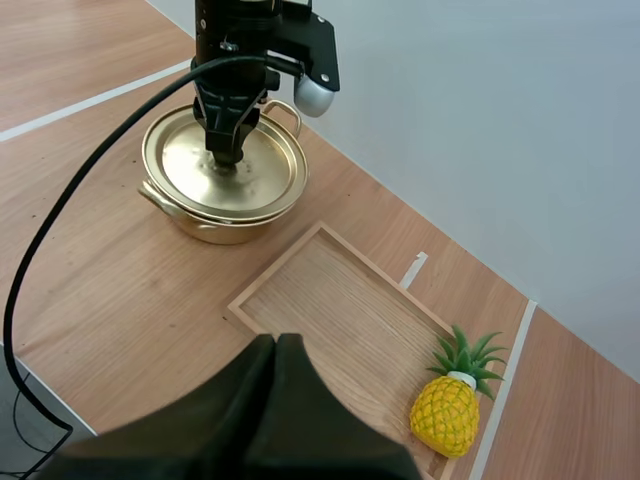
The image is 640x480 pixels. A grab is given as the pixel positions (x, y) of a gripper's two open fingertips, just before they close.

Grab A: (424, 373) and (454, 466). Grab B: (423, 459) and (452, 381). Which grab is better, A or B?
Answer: A

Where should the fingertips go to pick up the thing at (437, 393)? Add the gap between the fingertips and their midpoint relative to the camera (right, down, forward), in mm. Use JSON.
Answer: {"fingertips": [[410, 371], [481, 421]], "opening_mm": 85, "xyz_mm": [122, 151, 383]}

